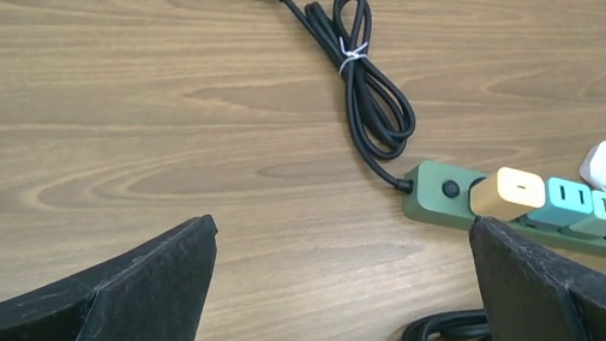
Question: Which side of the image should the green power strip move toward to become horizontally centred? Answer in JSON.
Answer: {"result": "left"}

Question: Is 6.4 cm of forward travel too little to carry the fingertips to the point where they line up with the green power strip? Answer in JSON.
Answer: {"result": true}

